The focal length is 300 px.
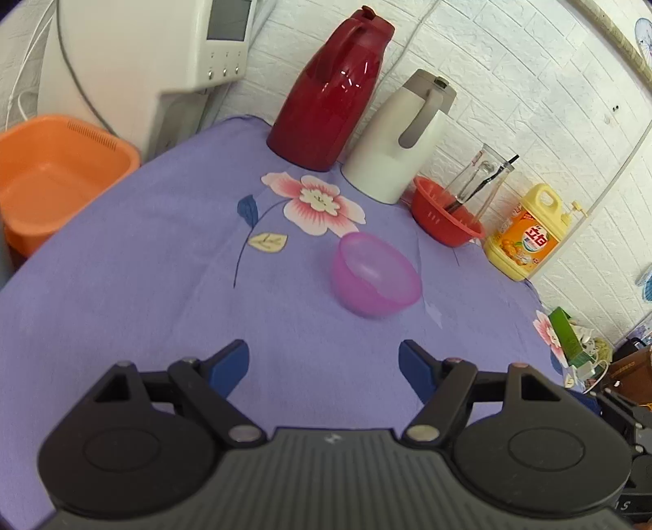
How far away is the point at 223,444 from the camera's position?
57 millimetres

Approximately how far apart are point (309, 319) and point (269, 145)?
0.360 meters

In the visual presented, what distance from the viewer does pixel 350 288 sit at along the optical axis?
11.07 inches

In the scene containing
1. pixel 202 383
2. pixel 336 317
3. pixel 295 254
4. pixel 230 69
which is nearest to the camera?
pixel 202 383

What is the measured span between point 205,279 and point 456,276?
0.411 metres

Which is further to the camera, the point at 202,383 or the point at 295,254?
the point at 295,254

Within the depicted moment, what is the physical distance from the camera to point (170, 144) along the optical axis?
536mm

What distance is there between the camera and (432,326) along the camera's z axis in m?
0.358

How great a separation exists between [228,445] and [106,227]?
0.821ft

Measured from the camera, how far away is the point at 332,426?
8.08 inches

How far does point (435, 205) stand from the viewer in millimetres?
514

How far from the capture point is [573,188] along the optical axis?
611 millimetres

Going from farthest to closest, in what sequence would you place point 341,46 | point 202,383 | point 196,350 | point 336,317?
point 341,46
point 336,317
point 196,350
point 202,383

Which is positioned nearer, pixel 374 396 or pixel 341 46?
pixel 374 396

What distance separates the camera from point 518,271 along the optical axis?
65.1cm

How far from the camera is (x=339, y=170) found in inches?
22.58

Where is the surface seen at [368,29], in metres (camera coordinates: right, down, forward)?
(0.049, -0.384, 0.367)

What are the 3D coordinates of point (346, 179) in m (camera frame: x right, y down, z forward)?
(0.017, -0.172, 0.551)

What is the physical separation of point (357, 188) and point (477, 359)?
0.356 m

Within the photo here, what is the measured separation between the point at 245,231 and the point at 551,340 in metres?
0.659

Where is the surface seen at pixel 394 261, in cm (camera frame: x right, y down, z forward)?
(6.6, -1.1, 34.3)

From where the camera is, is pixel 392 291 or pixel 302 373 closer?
pixel 302 373

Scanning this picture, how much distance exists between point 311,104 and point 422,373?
18.10 inches
